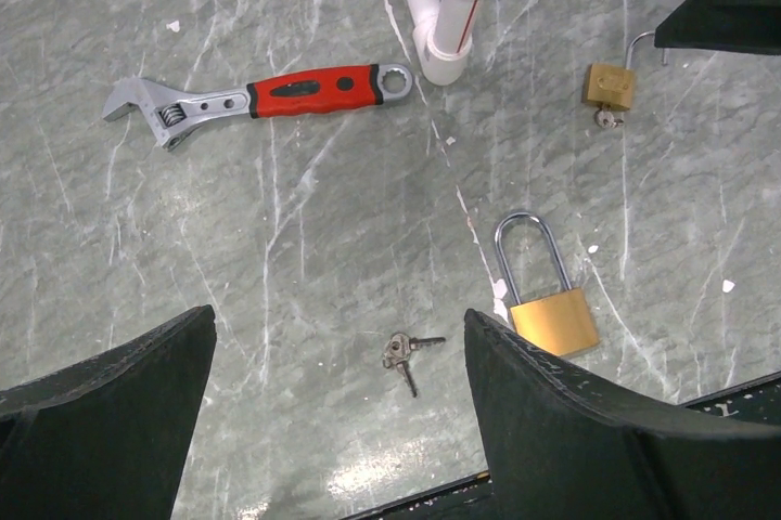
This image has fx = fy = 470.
How far to go forward till I'm level with the key at [404, 349] in m? -> 0.099 meters forward.
Say whether the arm needs to shift left or right to align with the key at [404, 349]. -> For the key at [404, 349], it's right.
Estimate the straight-line distance from the gripper tips to the brass padlock at [552, 321]. Give it in m. -> 0.252 meters.
